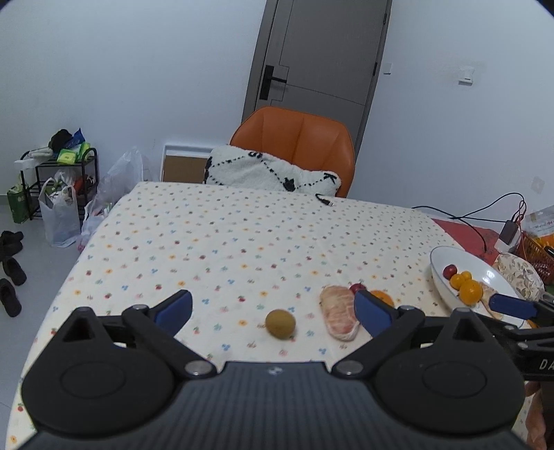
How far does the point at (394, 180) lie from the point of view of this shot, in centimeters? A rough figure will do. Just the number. 142
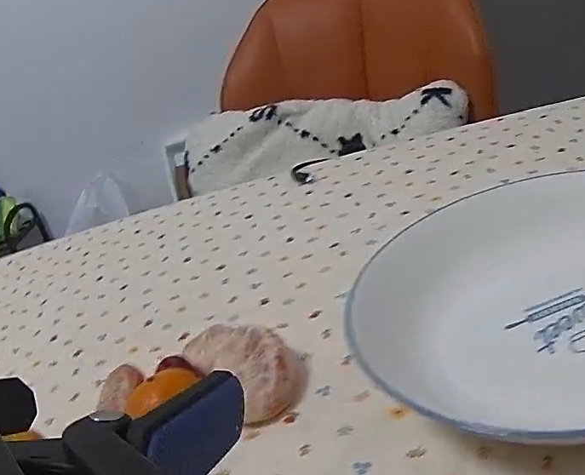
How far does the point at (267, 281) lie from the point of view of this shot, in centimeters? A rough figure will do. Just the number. 43
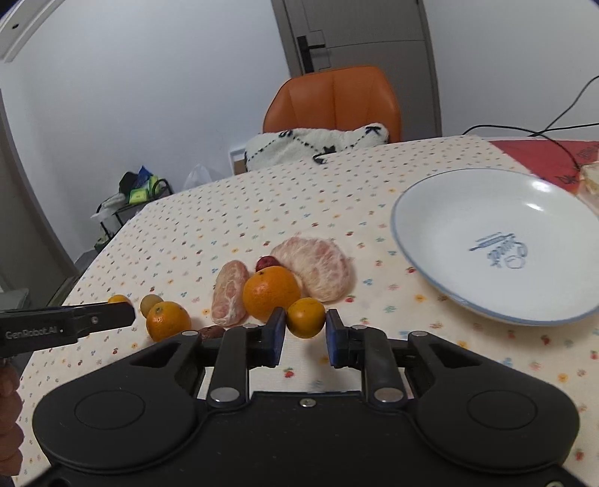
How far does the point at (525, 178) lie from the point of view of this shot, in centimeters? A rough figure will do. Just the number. 22
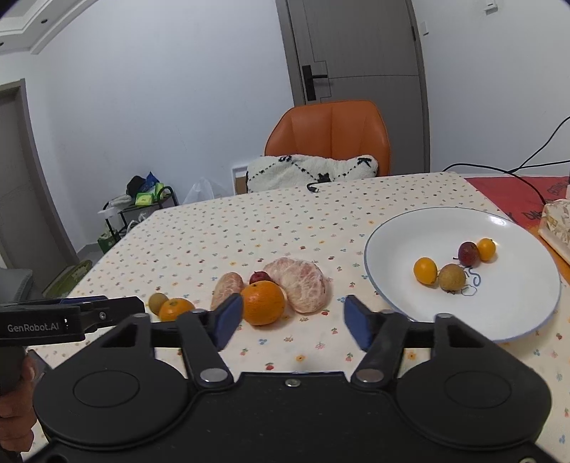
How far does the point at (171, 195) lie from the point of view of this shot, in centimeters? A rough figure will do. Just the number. 181
